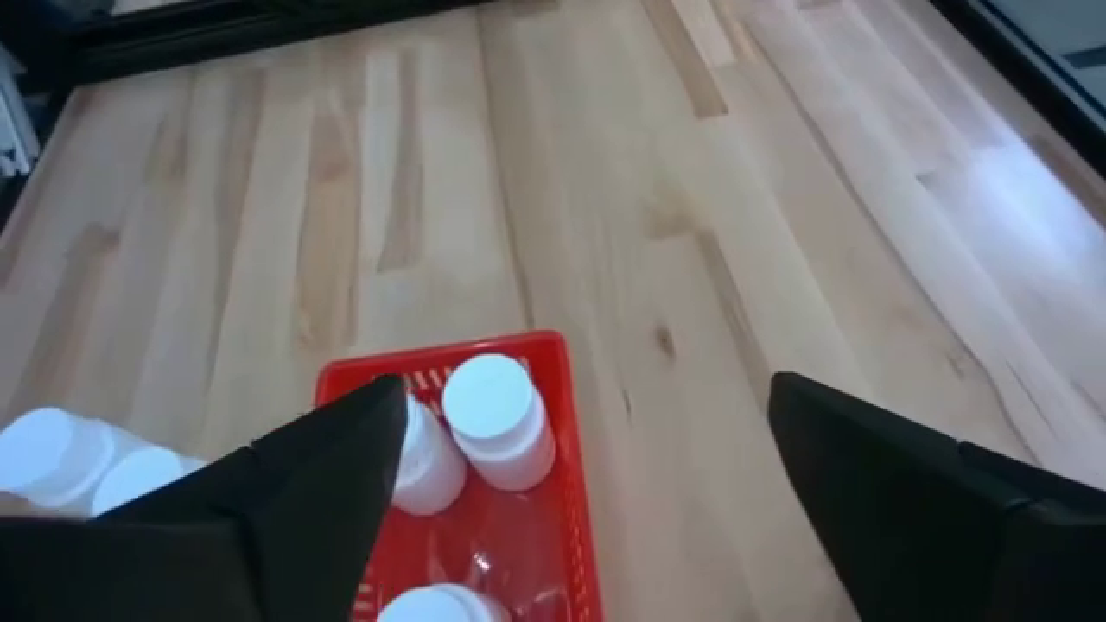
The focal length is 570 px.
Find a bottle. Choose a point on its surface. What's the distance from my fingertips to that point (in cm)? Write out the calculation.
Where the fingertips would meet: at (604, 401), depth ≈ 10.9 cm
Bottle: at (493, 405), depth ≈ 21.8 cm
Forward = object depth − fingertip depth = 21.8 − 10.9 = 10.9 cm
Right of the fingertips ≈ -3.2 cm
Down from the fingertips ≈ 2.0 cm
Straight-line distance = √(forward² + right² + down²) = √(10.9² + (-3.2)² + 2.0²) = 11.5 cm
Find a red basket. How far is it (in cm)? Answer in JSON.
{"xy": [505, 545], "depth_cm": 25.8}
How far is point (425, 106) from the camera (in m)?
0.44
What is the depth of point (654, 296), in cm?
32.2
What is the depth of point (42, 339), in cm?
35.6
